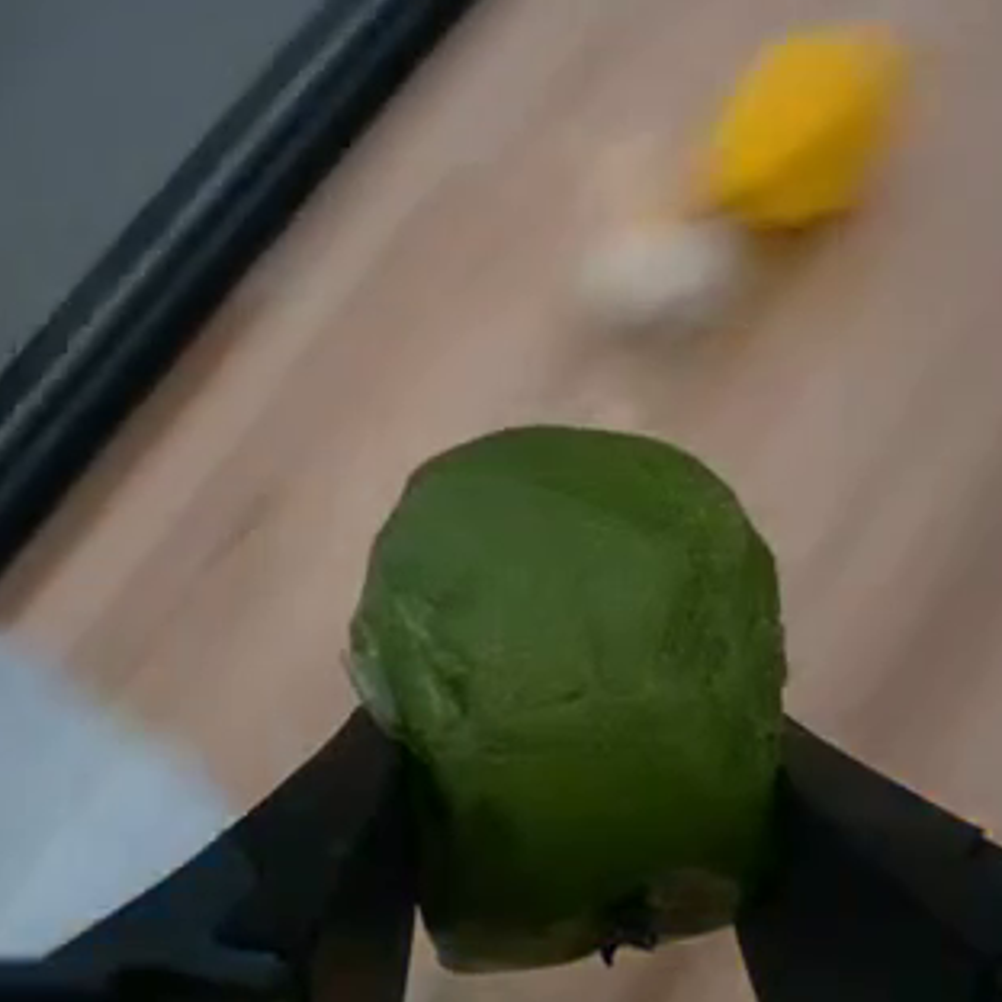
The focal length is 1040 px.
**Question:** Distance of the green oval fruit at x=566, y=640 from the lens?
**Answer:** 8.5 cm

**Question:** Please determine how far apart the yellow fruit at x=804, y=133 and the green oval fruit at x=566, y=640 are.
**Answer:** 25.0 cm

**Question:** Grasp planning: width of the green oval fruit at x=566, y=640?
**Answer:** 3.5 cm

